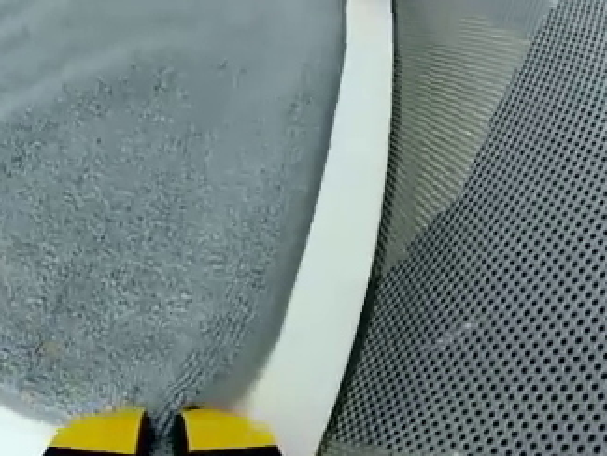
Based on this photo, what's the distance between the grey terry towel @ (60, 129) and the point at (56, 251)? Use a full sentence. The point at (56, 251) lies at a distance from the grey terry towel @ (60, 129) of about 0.058 m.
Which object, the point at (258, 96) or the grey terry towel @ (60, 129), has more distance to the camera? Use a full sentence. Checking the point at (258, 96) against the grey terry towel @ (60, 129), the farther from the camera turns out to be the point at (258, 96).
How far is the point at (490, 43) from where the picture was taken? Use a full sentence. Measured from the camera, the point at (490, 43) is 0.168 m away.
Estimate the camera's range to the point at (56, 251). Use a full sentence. Looking through the camera, the point at (56, 251) is about 0.125 m away.
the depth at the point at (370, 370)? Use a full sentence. The estimated depth of the point at (370, 370) from the camera is 0.147 m.
